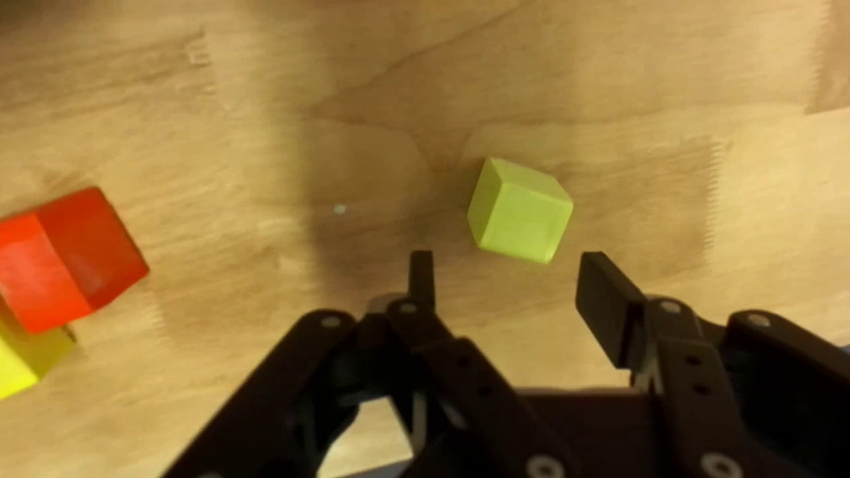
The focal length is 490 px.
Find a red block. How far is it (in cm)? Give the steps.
Pixel: (72, 261)
Edges: (43, 205), (87, 314)
Size in the image = √((87 - 43)² + (314 - 205)²) = 118 px
Actual size ≈ 4.1 cm
Depth = focal length × actual size / size in the image = 490 × 4.1 / 118 = 17.0 cm
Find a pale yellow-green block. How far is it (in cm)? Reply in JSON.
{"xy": [30, 352], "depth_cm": 18.6}
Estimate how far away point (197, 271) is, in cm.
21.1
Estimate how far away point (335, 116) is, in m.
0.198
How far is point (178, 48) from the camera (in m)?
0.180
